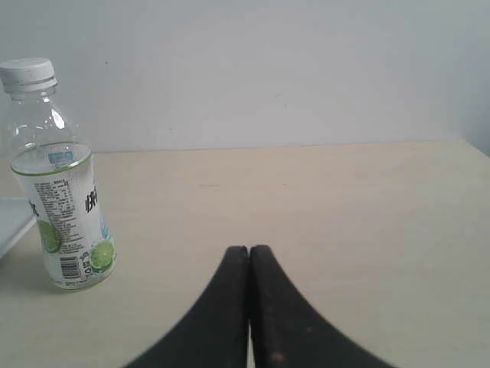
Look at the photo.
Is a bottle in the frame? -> Yes.
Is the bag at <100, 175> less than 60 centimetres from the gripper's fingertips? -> No bag in view, so I can't say.
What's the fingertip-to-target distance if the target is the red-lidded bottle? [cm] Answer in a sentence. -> I can't find the red-lidded bottle in this picture.
